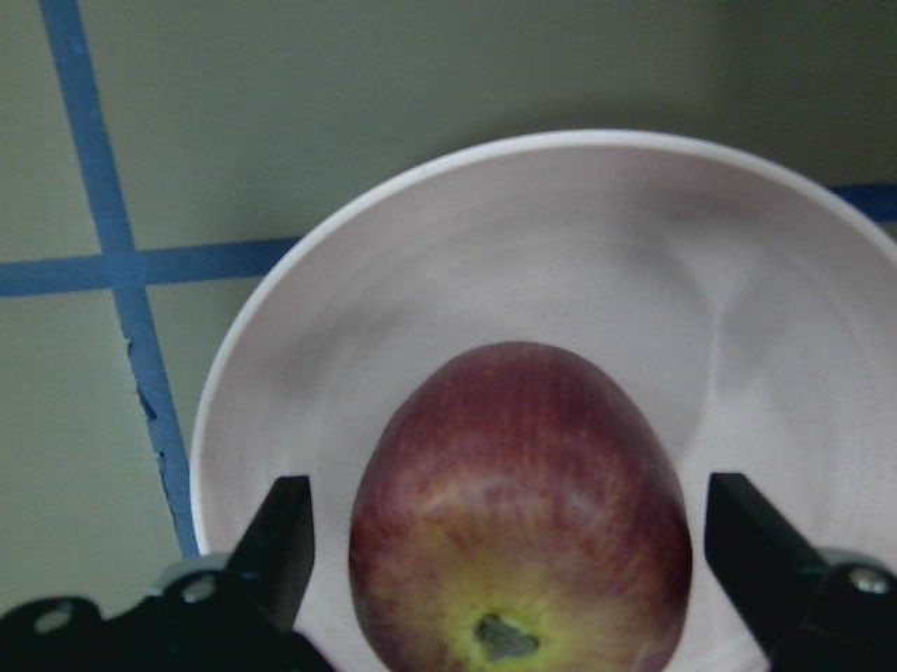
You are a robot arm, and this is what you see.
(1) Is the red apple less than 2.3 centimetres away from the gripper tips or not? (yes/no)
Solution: no
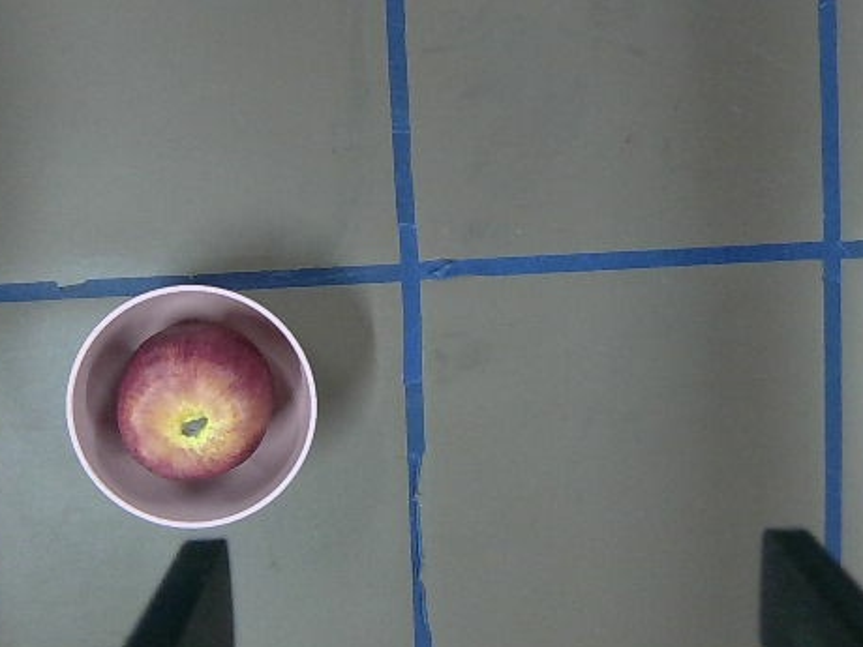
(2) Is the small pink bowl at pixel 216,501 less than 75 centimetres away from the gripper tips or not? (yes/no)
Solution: yes
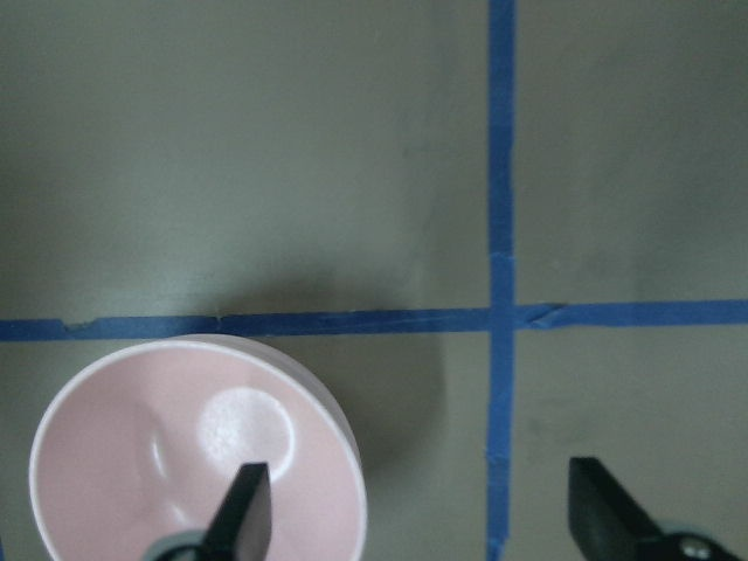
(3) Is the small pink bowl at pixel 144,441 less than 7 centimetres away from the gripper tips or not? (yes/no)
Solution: no
